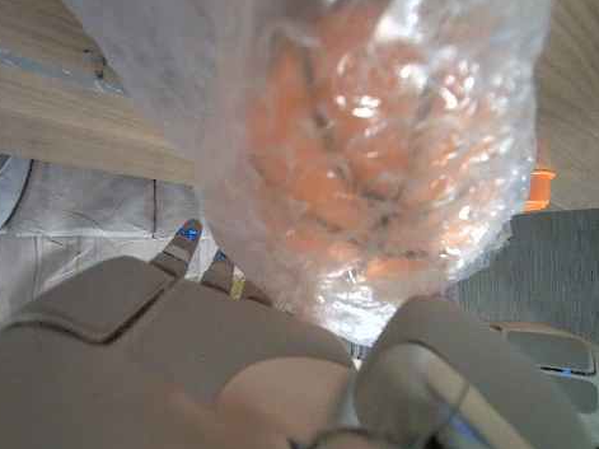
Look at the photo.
further back: pixel (586, 112) or pixel (48, 50): pixel (586, 112)
pixel (10, 143) distance to camera (meters): 0.29
measured depth of pixel (132, 205) (meters): 0.43
pixel (556, 171) distance to camera (meters): 0.38
range pixel (586, 112) to pixel (10, 143) (meters): 0.54
